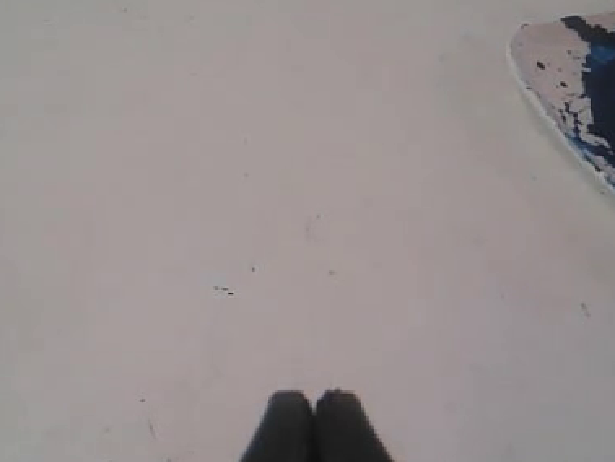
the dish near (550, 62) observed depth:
42cm
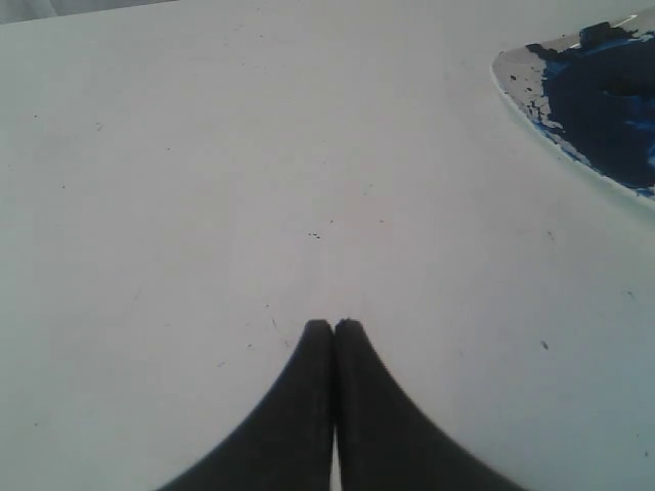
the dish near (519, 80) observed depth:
39cm
